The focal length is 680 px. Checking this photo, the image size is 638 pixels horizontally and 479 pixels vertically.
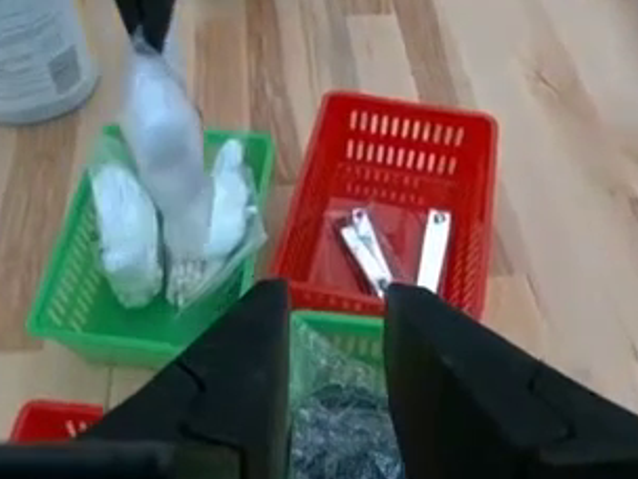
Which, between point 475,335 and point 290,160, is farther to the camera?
point 290,160

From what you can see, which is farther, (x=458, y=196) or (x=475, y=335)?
(x=458, y=196)

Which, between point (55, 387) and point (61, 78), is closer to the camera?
point (55, 387)

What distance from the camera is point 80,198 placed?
15.61 inches

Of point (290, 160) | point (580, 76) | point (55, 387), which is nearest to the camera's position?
point (55, 387)

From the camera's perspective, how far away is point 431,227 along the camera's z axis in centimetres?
44.6

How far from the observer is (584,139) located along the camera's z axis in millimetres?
511

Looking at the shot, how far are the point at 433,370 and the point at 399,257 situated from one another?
0.365 meters

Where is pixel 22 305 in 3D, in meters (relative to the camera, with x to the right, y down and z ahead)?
(-0.187, 0.042, 0.420)

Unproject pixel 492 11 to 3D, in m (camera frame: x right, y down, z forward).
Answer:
(0.151, -0.200, 0.594)

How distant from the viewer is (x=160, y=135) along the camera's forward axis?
28.5cm

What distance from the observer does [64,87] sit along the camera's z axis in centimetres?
49.3

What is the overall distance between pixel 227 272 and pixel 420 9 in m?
0.334

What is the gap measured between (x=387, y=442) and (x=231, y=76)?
1.076 ft

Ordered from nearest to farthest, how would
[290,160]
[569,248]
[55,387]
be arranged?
[55,387], [569,248], [290,160]

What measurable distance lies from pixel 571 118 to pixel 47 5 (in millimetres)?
390

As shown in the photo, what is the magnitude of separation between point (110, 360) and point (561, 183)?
12.74 inches

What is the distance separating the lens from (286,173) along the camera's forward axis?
1.593ft

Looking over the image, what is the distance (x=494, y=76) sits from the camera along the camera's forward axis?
547mm

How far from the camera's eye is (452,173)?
1.559 ft

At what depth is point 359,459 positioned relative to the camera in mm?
318

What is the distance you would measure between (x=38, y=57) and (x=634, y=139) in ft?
1.432

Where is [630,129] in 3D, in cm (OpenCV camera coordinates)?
(23.1, -8.3, 51.9)
